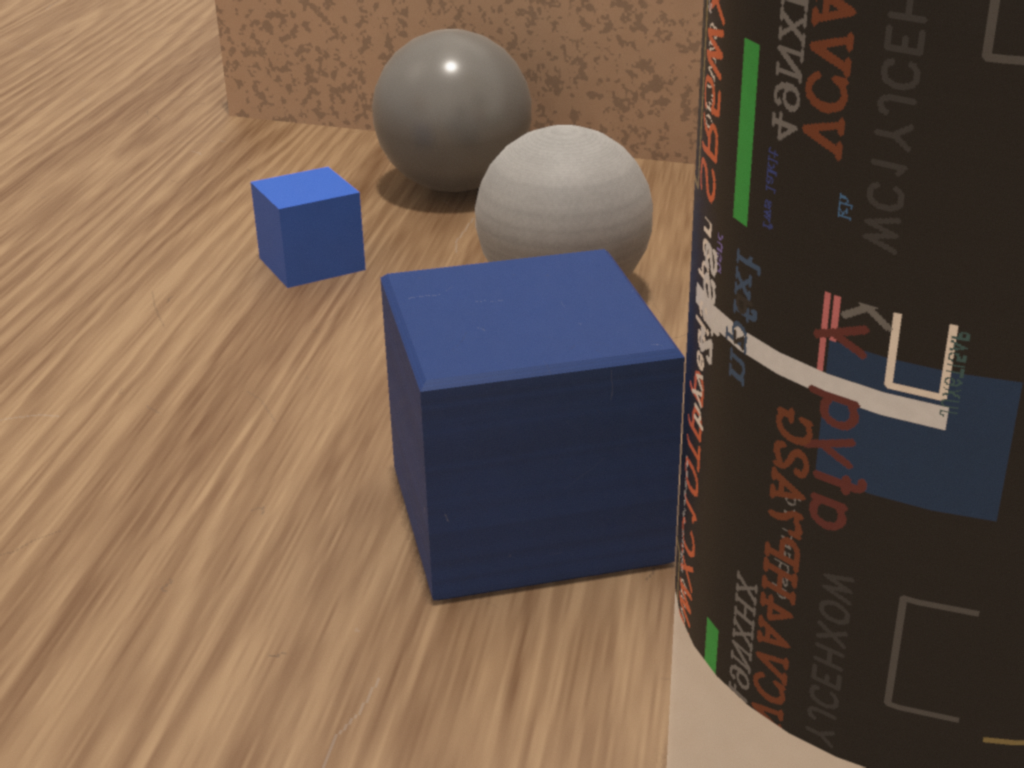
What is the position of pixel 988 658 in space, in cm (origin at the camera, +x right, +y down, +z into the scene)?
(4.2, 2.4, 12.1)

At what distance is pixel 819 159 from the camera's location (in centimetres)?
10.9

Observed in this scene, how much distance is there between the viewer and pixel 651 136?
390 mm

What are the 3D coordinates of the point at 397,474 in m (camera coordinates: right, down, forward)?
(-0.021, 0.016, 0.248)

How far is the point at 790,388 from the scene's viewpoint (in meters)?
0.120

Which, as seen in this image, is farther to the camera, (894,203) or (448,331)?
(448,331)

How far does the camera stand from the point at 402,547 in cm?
23.2

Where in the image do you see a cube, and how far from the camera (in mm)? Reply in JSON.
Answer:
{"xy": [308, 226], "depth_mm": 318}

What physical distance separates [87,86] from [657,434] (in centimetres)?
32.3

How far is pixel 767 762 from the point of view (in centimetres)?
14.1

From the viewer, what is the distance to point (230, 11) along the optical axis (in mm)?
417

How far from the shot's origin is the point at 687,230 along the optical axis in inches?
13.70

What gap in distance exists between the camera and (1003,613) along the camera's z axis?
0.119 metres

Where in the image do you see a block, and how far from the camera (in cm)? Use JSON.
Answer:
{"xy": [532, 421], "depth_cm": 20.6}

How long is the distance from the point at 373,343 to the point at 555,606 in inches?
3.88

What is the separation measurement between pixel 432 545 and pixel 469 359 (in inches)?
1.20

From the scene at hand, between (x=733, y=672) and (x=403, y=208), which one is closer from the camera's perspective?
(x=733, y=672)

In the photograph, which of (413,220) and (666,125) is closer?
(413,220)
